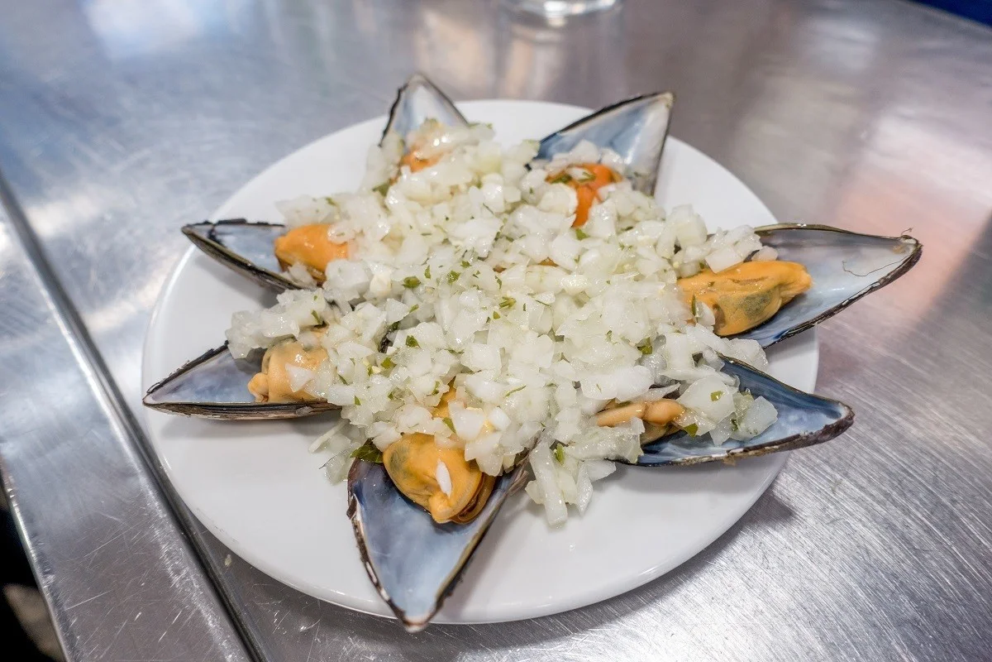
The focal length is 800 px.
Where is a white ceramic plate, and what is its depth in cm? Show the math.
Location: (520, 543)
Endpoints: (143, 379), (778, 468)
Size in pixels = √((778 − 143)² + (468 − 379)²) = 641 px
Physical size ≈ 16.9 cm
Depth = focal length × physical size ÷ size in pixels = 800 × 16.9 ÷ 641 = 21.1 cm
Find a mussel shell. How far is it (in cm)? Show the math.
Location: (779, 436)
Endpoints: (639, 458), (847, 406)
Size in pixels = √((847 − 639)² + (458 − 406)²) = 214 px
Physical size ≈ 5.5 cm
Depth = focal length × physical size ÷ size in pixels = 800 × 5.5 ÷ 214 = 20.6 cm
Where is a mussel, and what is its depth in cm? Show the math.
Location: (225, 390)
Endpoints: (154, 384), (336, 406)
Size in pixels = √((336 − 154)² + (406 − 384)²) = 183 px
Physical size ≈ 5.2 cm
Depth = focal length × physical size ÷ size in pixels = 800 × 5.2 ÷ 183 = 22.7 cm
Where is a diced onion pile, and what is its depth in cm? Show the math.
Location: (509, 316)
Endpoints: (235, 316), (763, 355)
Size in pixels = √((763 − 235)² + (355 − 316)²) = 529 px
Physical size ≈ 15.5 cm
Depth = focal length × physical size ÷ size in pixels = 800 × 15.5 ÷ 529 = 23.4 cm
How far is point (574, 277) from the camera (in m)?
0.239
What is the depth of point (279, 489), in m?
0.216
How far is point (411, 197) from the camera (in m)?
0.272
